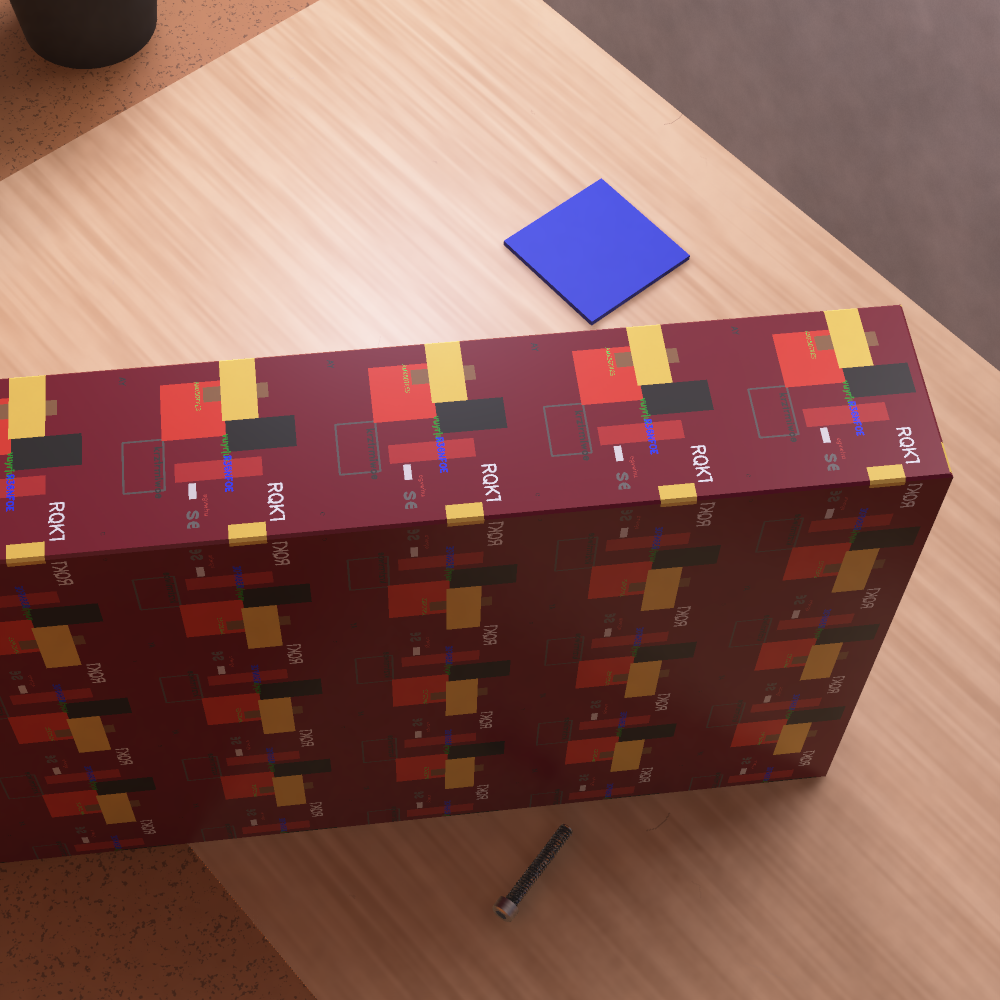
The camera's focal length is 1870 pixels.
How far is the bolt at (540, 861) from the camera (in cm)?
62.3
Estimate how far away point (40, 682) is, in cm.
50.8
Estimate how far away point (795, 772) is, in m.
0.627
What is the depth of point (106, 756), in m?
0.551
